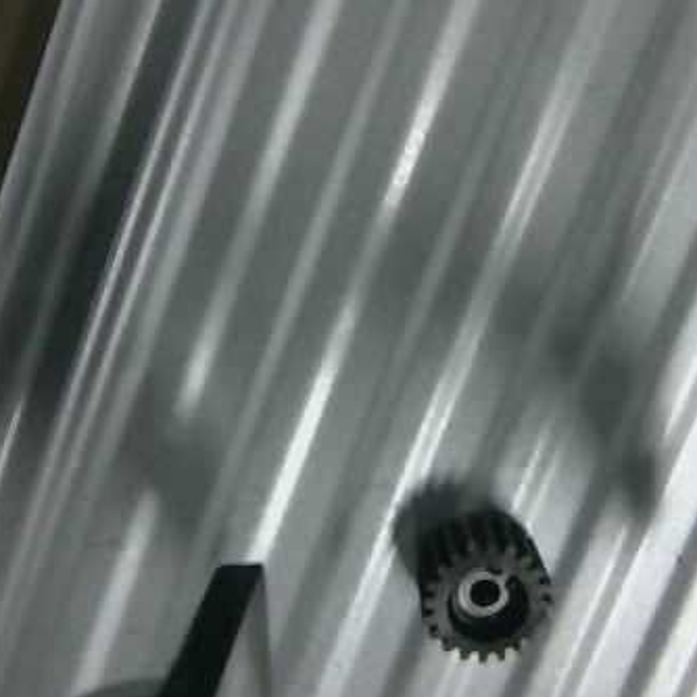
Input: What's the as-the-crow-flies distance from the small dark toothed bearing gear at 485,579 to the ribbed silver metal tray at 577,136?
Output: around 74 mm
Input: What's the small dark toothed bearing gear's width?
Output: around 21 mm
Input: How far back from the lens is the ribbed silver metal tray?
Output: around 158 mm
